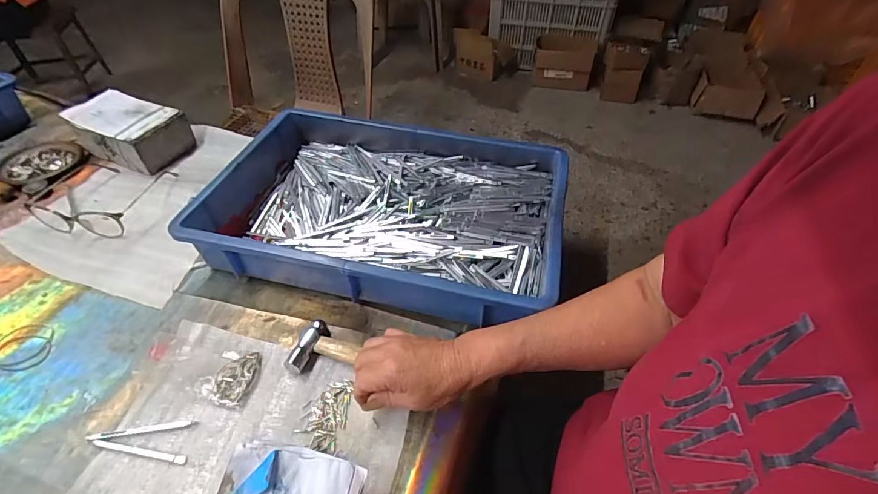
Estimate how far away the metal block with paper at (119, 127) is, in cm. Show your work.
Edge pixels: (61, 111), (189, 152)
Actual span ~ 21.7 cm
Apparent span = sqrt((189 - 61)**2 + (152 - 111)**2) = 134 px
Focal length ~ 430 px
Depth = focal length * actual span / apparent span = 430 * 21.7 / 134 = 69.6 cm
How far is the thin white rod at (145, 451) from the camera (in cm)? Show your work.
Edge pixels: (91, 442), (187, 460)
Actual span ~ 8.7 cm
Apparent span = sqrt((187 - 91)**2 + (460 - 442)**2) = 98 px
Depth = focal length * actual span / apparent span = 430 * 8.7 / 98 = 38.2 cm
